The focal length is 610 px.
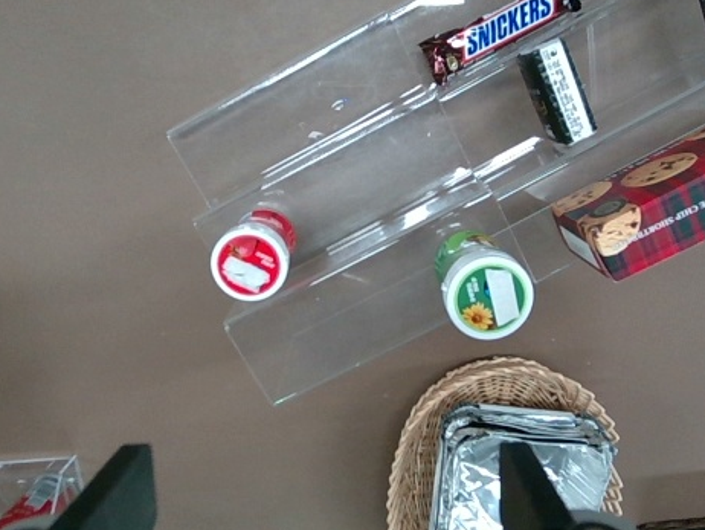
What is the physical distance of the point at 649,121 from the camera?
1.760ft

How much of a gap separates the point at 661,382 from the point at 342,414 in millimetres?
329

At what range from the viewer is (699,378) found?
619 millimetres

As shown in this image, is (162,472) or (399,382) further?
(162,472)

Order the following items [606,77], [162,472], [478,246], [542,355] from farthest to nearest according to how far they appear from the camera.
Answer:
[162,472] > [542,355] > [606,77] > [478,246]

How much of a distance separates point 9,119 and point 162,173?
140 millimetres

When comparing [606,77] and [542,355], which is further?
[542,355]

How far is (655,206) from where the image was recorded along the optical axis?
0.359 m

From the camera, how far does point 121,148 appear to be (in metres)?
0.559

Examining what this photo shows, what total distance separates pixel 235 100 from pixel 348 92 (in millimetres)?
102

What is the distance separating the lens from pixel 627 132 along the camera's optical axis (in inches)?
21.15

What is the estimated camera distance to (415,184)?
562 millimetres

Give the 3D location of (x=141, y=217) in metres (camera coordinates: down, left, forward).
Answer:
(-0.045, 0.199, 0.578)

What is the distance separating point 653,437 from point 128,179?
0.590 m

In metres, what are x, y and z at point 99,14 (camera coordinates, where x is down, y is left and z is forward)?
(-0.218, 0.219, 0.528)

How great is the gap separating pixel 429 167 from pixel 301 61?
0.491ft

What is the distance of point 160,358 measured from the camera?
617mm

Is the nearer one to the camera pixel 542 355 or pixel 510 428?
pixel 510 428

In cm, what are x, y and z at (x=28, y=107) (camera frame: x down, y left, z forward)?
(-14.2, 29.1, 55.0)

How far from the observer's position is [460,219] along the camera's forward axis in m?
0.464

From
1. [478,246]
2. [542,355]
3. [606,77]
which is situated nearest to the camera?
[478,246]

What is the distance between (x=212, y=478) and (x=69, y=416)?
0.160m

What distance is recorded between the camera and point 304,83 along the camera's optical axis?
1.760 ft
